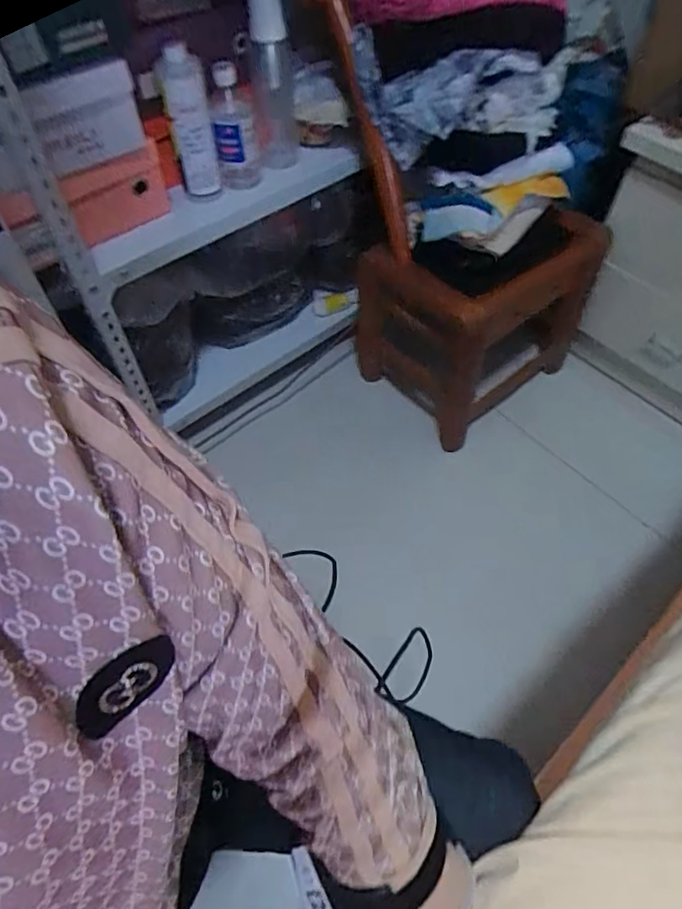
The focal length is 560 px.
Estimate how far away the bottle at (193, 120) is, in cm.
78.3
